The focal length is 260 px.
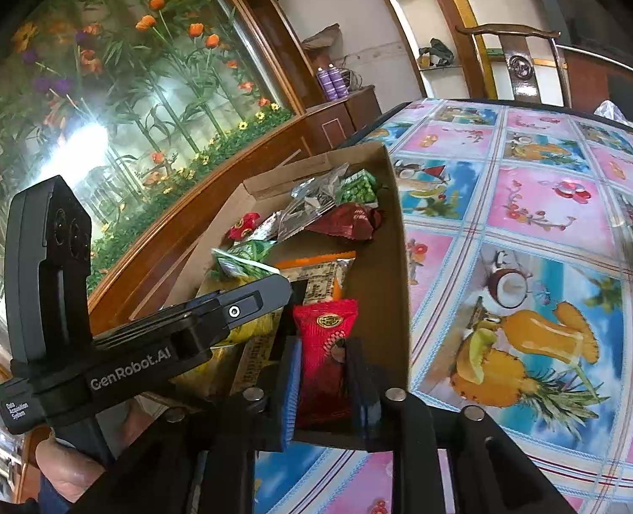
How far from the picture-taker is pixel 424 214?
0.743 feet

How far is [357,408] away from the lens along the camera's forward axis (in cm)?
7.2

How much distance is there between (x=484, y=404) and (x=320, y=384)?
0.283ft

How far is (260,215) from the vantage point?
335 millimetres

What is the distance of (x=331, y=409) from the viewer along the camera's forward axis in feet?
0.31

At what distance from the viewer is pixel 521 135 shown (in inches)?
10.79

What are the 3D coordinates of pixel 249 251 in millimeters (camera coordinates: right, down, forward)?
(-58, -5, 223)

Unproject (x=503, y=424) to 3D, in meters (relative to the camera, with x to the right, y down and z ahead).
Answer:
(0.092, 0.080, 0.083)

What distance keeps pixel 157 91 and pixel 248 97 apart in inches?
18.54

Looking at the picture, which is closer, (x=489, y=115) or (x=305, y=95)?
(x=489, y=115)

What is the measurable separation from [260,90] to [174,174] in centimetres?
64.7

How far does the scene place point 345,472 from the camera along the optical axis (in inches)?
3.90

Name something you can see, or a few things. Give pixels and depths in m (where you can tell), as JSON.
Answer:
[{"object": "red mesh-print packet", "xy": [327, 348]}, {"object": "fruit-print cloth", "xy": [536, 238], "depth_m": 0.150}]

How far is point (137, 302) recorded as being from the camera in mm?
756

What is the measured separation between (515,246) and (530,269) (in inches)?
1.00

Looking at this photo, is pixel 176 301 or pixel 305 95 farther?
pixel 305 95

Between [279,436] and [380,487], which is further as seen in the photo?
[380,487]

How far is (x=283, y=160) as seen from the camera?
3.945 ft
